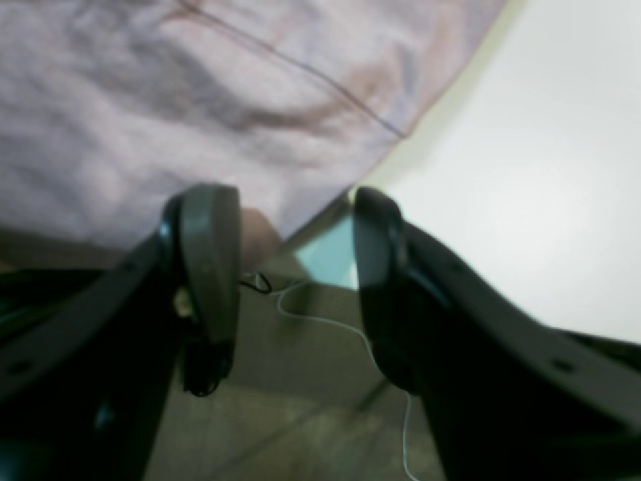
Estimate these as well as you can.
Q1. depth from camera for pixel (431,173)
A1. 12.7 centimetres

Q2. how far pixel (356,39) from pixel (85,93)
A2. 9.2 centimetres

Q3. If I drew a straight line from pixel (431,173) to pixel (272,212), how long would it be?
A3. 5.6 centimetres

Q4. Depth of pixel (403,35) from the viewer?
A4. 11.6 centimetres

